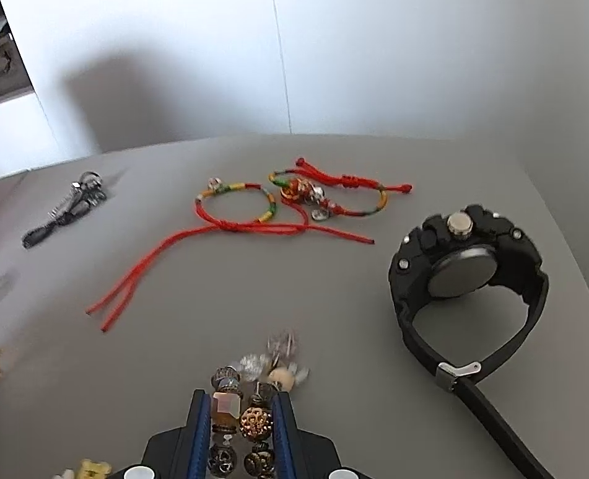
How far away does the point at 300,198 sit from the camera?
230 millimetres

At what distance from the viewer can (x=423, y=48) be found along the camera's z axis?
0.359 m

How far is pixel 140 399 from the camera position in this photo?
13.8 centimetres

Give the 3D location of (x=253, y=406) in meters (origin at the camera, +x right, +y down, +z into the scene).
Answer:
(-0.013, 0.055, 0.117)

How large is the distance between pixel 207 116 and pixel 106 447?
471mm

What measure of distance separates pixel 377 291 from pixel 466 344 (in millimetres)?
49

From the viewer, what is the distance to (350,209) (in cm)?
22.2

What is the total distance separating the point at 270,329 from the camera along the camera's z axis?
163 mm

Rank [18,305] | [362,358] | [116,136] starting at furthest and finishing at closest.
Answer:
1. [116,136]
2. [18,305]
3. [362,358]

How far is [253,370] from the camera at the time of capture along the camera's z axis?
13.6cm

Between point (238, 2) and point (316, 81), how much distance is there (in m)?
0.134

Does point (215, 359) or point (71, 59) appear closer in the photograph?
point (215, 359)

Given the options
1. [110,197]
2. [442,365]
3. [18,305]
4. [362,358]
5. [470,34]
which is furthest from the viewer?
[470,34]

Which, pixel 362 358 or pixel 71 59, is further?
pixel 71 59

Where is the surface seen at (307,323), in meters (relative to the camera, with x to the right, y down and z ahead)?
(0.006, 0.037, 0.165)

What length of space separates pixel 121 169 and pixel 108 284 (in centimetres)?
13.7

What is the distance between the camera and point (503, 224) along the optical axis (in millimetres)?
136

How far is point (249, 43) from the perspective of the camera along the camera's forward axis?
42.1cm

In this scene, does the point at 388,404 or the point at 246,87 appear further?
the point at 246,87

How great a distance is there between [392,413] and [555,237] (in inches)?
6.73

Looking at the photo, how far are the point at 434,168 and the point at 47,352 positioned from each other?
0.881 ft

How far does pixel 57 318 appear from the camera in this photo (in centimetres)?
17.4

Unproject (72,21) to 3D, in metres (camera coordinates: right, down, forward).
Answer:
(-0.317, -0.363, 0.448)
